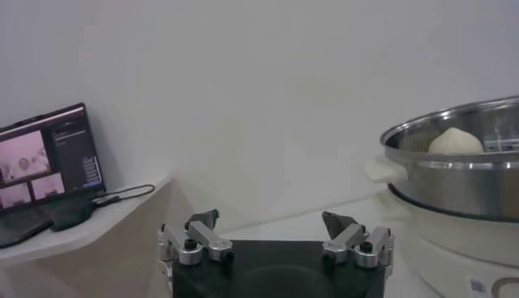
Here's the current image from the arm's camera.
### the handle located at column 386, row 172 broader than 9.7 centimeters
No

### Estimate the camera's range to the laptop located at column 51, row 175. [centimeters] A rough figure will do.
75

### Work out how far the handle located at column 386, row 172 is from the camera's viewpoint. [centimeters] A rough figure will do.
36

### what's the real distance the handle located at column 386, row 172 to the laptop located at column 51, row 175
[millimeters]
854

